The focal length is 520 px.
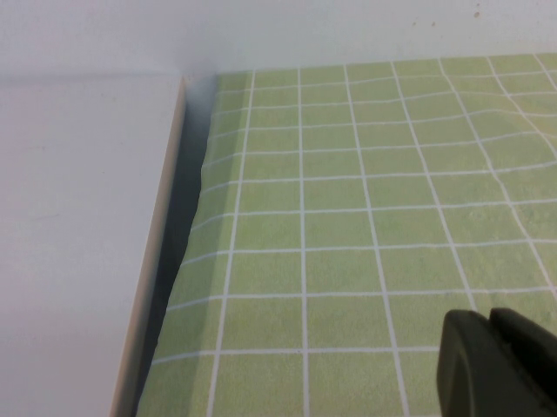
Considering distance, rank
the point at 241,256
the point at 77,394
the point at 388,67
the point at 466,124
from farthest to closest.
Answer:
1. the point at 388,67
2. the point at 466,124
3. the point at 241,256
4. the point at 77,394

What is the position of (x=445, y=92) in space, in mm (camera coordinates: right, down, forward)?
(161, -118, 503)

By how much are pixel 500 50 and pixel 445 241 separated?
31.0 cm

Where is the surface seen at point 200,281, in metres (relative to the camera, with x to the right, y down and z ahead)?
(-0.047, 0.041, 0.332)

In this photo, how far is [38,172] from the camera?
0.447m

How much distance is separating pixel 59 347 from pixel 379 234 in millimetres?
211

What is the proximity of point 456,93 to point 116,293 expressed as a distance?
0.359 m

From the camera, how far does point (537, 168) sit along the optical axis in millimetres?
397

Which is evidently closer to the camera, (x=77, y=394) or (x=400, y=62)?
(x=77, y=394)

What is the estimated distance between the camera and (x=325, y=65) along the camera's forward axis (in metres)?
0.565

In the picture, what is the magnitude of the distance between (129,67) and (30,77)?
111 mm

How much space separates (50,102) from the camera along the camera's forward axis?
546 mm

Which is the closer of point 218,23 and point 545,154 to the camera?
point 545,154

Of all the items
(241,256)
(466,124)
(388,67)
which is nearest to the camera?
(241,256)

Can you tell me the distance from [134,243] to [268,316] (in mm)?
119

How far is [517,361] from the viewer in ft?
0.288

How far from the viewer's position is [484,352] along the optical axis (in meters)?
0.090

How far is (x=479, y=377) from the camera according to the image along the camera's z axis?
82mm

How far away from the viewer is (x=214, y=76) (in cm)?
57.6

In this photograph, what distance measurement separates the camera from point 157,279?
1.244 ft

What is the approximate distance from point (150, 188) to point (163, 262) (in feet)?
0.199

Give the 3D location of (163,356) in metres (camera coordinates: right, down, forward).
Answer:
(-0.062, 0.078, 0.292)

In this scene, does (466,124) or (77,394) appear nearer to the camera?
(77,394)
